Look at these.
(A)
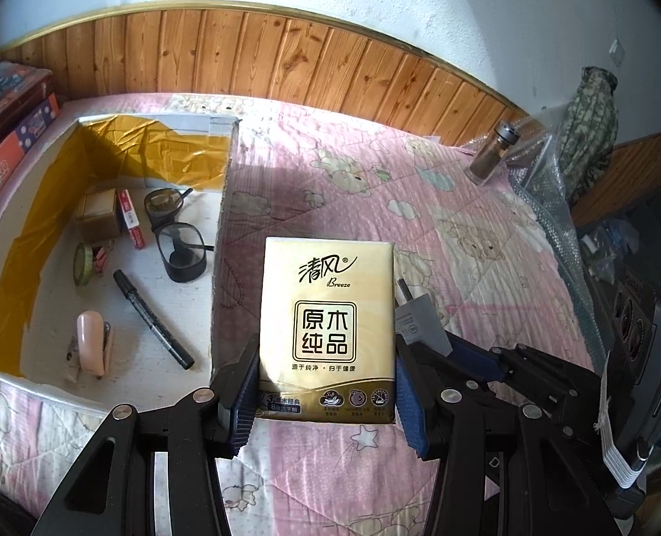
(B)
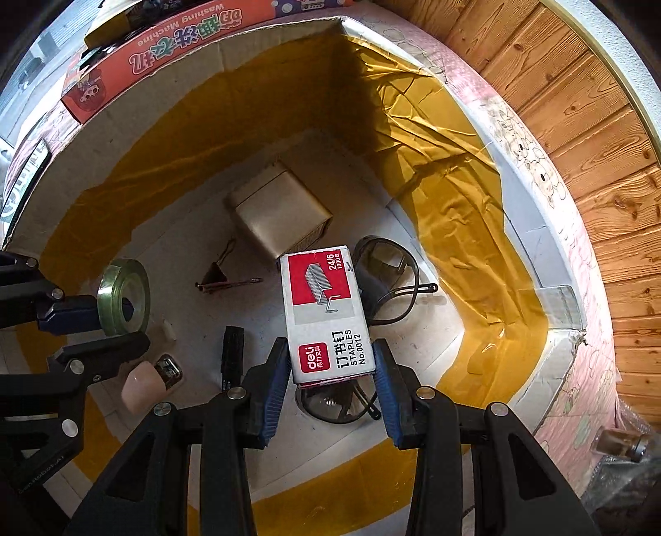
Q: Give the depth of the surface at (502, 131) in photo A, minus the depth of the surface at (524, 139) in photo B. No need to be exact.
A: 0.28 meters
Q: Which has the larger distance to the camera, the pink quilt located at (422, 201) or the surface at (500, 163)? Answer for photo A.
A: the surface at (500, 163)
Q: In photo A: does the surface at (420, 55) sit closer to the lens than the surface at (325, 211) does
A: nope
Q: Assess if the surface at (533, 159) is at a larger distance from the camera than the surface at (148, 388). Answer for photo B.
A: yep
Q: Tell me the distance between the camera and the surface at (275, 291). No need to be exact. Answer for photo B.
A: 0.18 meters
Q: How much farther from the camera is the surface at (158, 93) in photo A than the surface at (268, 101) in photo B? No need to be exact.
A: 0.34 meters
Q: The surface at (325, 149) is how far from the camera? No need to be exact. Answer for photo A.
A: 0.49 meters
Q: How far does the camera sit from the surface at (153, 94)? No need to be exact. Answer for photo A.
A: 0.46 meters
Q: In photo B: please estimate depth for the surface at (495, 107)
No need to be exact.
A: 0.25 meters
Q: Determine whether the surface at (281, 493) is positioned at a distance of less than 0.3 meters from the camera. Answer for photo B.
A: yep
